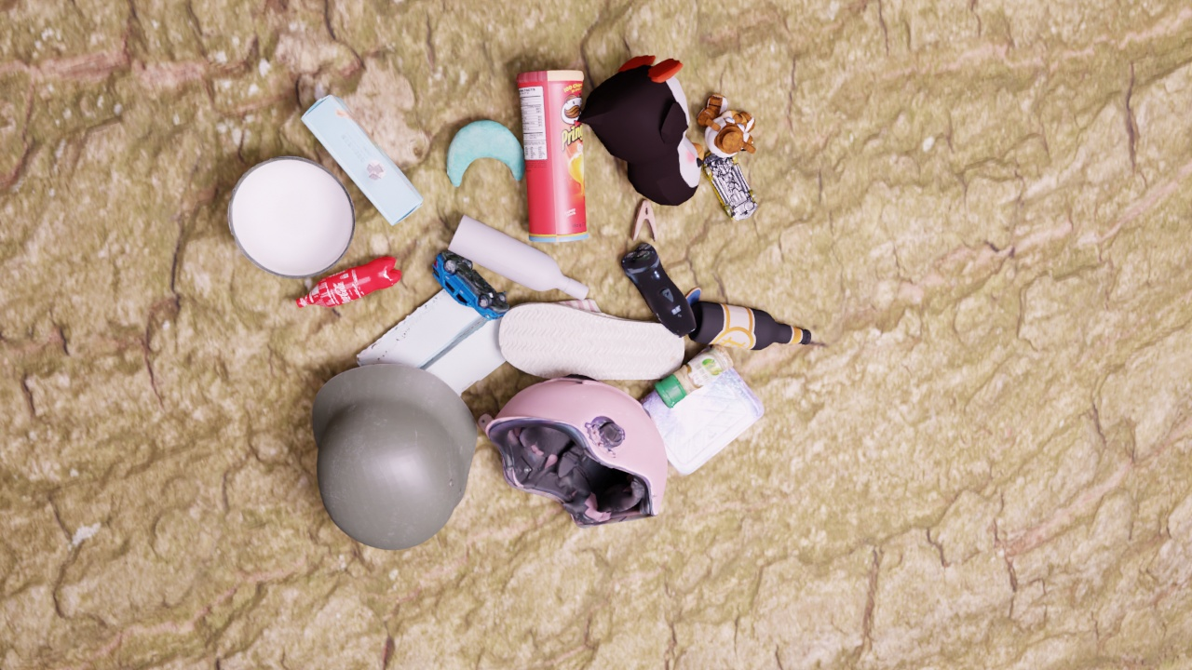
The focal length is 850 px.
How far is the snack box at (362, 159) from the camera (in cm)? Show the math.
Edge pixels: (315, 102), (409, 215)
Physical size across the line of sight ≈ 18.8 cm
Size in the image = √((409 - 315)² + (215 - 102)²) = 147 px
Depth = focal length · physical size / size in the image = 850 · 18.8 / 147 = 108.7 cm
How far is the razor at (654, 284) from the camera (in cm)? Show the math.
Edge pixels: (632, 249), (688, 335)
Physical size across the line of sight ≈ 14.1 cm
Size in the image = √((688 - 632)² + (335 - 249)²) = 103 px
Depth = focal length · physical size / size in the image = 850 · 14.1 / 103 = 116.4 cm
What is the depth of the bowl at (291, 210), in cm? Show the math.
Edge pixels: (227, 218), (355, 218)
Physical size across the line of sight ≈ 16.4 cm
Size in the image = 355 - 227 = 128 px
Depth = focal length · physical size / size in the image = 850 · 16.4 / 128 = 108.9 cm
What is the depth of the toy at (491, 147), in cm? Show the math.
Edge pixels: (446, 153), (523, 153)
Physical size across the line of sight ≈ 10.1 cm
Size in the image = 523 - 446 = 77 px
Depth = focal length · physical size / size in the image = 850 · 10.1 / 77 = 111.5 cm
